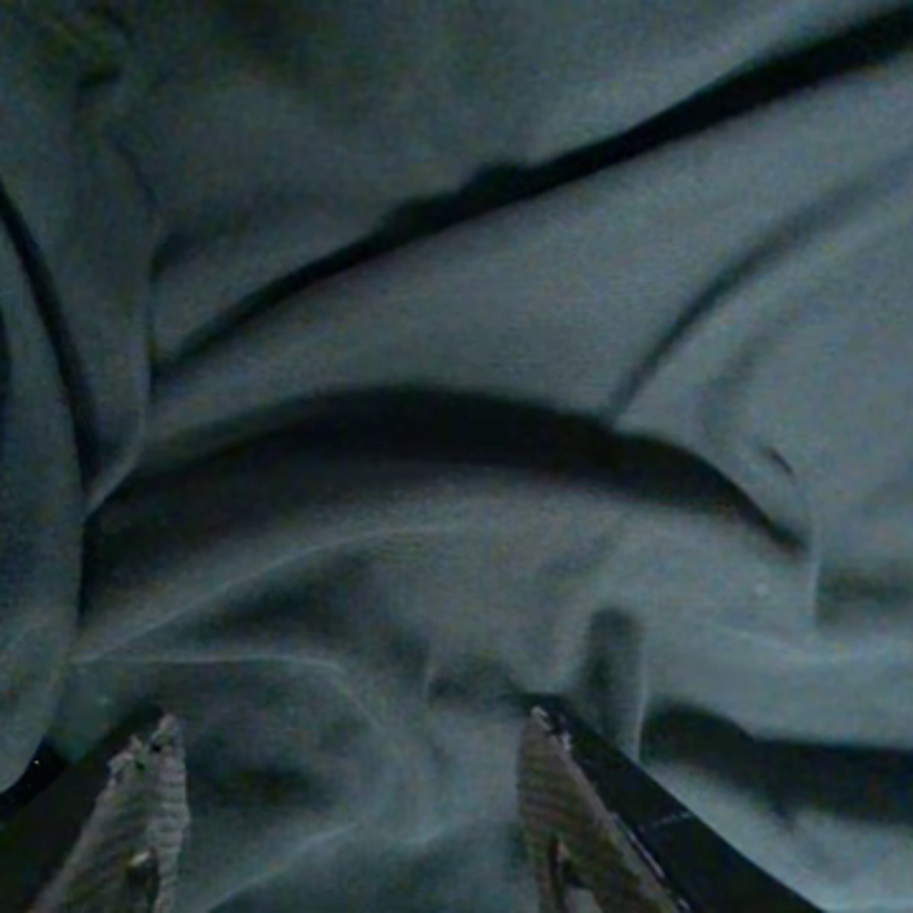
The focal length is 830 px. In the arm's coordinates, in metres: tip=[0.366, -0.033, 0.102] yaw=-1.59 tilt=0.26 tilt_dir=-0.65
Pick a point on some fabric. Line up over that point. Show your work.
Fabric: pixel (546, 346)
Spot straight below the gripper: (279, 492)
Error right in the picture ≈ 0.066 m
Error up in the picture ≈ 0.033 m
Picture right, in the arm's axes = (cos(yaw), sin(yaw)) = (cos(-1.59), sin(-1.59)) = (-0.019, -1.000)
Picture up, in the arm's axes = (-sin(yaw), cos(yaw)) = (1.000, -0.019)
Move = error right × picture right + error up × picture up = 0.066 × (-0.019, -1.000) + 0.033 × (1.000, -0.019) = (0.032, -0.067) m
Target = tip + move = (0.366, -0.033) + (0.032, -0.067) = (0.398, -0.100) m
Length of the move = √(0.032² + (-0.067)²) = 0.074 m
Lined up before the move (within 0.02 m)? 0.074 ≥ 0.02, so no
